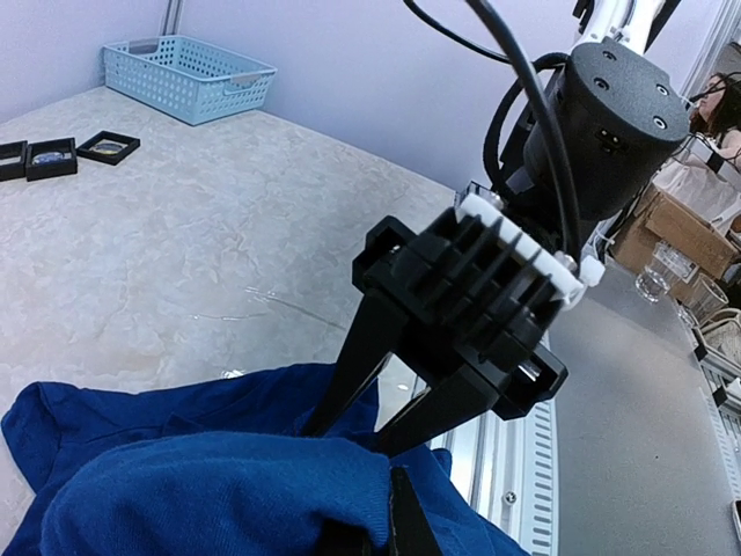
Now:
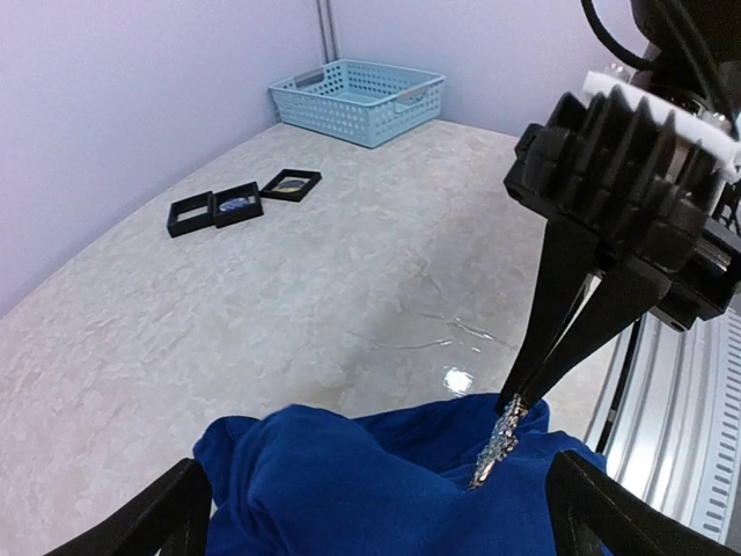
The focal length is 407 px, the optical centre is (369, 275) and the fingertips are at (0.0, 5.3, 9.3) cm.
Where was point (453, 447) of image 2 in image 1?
[286, 415]
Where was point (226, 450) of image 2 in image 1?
[39, 420]
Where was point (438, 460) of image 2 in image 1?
[272, 427]
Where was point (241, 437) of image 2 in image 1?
[59, 405]
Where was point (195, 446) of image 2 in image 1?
[4, 419]
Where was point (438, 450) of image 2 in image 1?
[270, 418]
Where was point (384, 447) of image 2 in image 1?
[214, 419]
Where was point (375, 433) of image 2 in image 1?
[202, 403]
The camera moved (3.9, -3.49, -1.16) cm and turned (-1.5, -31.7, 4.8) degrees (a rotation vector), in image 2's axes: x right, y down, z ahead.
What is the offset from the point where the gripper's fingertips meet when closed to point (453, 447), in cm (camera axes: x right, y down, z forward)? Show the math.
Match in image 1: (286, 415)
Lens distortion: too large to triangulate
Depth ~ 27.4 cm
Right of the camera ~ 6.1 cm
Down from the camera ~ 12.5 cm
Offset = (right, down, depth) - fingertips = (6.1, 12.5, 27.4) - (0.0, 5.3, 9.3) = (6.1, 7.2, 18.1) cm
Between the fingers? no
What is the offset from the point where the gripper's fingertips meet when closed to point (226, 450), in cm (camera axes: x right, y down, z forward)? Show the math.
Match in image 1: (39, 420)
Lens distortion: too large to triangulate
Depth ~ 27.7 cm
Right of the camera ~ -10.9 cm
Down from the camera ~ 13.3 cm
Offset = (right, down, depth) - fingertips = (-10.9, 13.3, 27.7) - (0.0, 5.3, 9.3) = (-10.9, 8.0, 18.4) cm
Between the fingers? no
